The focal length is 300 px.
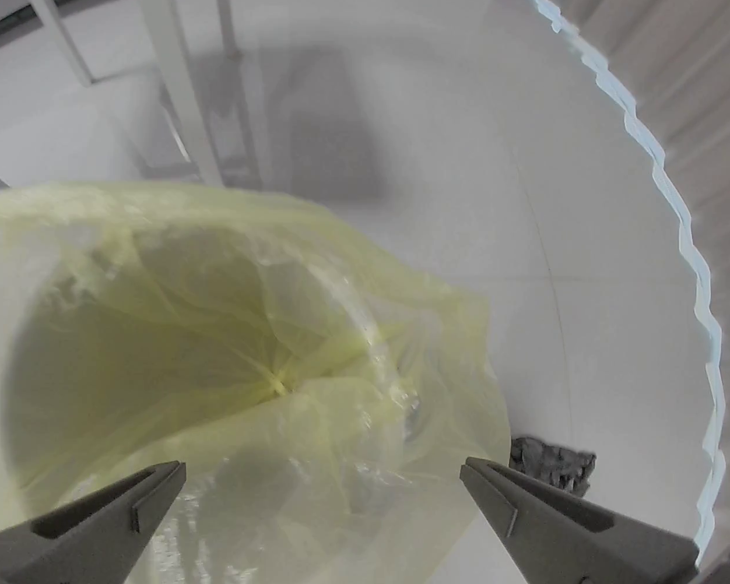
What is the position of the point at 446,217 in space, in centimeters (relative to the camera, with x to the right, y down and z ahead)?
(12.8, -11.7, 46.9)

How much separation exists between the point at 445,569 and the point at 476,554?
5.1 cm

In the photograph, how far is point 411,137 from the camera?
1.666ft

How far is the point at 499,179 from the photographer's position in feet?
1.717

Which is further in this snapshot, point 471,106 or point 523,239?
point 471,106

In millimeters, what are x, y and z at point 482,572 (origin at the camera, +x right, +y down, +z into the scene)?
(190, 402, 327)

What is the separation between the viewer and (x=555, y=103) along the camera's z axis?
67.8cm

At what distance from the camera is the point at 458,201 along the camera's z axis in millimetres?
484

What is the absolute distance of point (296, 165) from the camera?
443 millimetres

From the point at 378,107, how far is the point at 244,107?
9.47 inches

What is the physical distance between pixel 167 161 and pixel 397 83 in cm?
46.1

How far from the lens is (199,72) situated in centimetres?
47.7

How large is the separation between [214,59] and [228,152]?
0.286 metres

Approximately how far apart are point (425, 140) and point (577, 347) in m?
0.439

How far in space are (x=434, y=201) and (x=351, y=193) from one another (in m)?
0.131

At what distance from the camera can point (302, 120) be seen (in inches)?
18.65

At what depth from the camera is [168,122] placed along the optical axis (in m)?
0.427

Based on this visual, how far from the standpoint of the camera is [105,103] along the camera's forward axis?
41.5 cm

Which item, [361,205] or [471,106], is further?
[471,106]

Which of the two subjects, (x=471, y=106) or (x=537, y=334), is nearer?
(x=537, y=334)

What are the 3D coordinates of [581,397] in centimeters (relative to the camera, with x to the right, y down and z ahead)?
(36.8, 16.6, 43.8)
